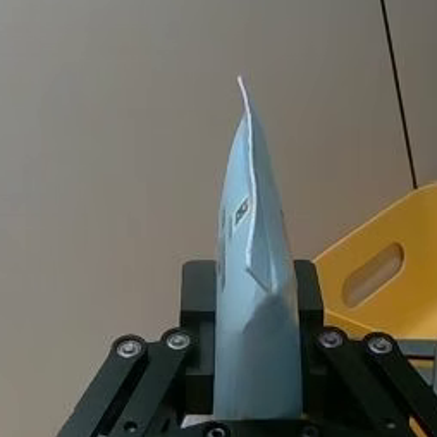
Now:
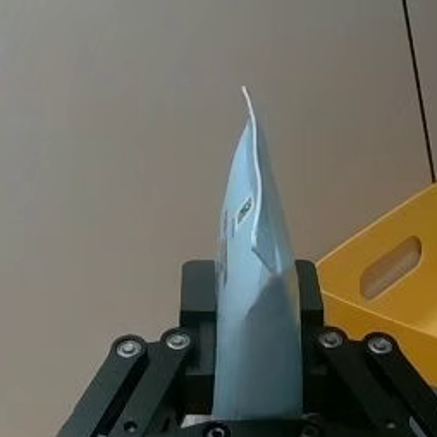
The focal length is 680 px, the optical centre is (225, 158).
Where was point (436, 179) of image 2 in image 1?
[417, 185]
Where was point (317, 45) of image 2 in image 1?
[295, 49]
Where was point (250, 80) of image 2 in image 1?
[227, 85]
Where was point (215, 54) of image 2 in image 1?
[191, 59]
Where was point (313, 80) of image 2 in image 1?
[292, 84]
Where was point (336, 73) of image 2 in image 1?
[315, 77]
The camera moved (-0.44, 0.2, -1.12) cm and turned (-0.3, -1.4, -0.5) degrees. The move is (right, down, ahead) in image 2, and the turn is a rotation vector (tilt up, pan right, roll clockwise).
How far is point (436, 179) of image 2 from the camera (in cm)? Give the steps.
Same point in image 1: (417, 185)
Lens distortion: small
Without the rotation = (417, 185) rotated by (0.3, 1.4, 0.5) degrees = (435, 183)
Parallax in y = 183 − 179 = 4 px, too small to triangulate
Estimated depth ≈ 59.2 cm
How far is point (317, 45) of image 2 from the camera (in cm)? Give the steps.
Same point in image 1: (295, 49)
Lens distortion: small
Without the rotation = (295, 49) rotated by (0.3, 1.4, 0.5) degrees = (313, 46)
Parallax in x = 313 − 317 = -4 px, too small to triangulate
Estimated depth ≈ 48.6 cm
